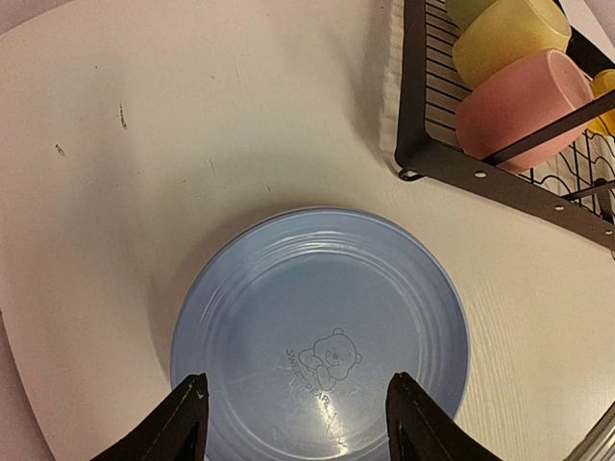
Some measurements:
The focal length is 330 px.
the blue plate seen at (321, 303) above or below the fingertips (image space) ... Above
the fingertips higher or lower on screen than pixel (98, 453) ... Higher
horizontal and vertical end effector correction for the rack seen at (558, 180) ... Right by 11.0 in; up by 0.6 in
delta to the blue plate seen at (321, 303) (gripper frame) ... Right by 0.6 in; down by 1.9 in; forward by 4.2 in
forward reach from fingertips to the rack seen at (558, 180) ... 8.1 in
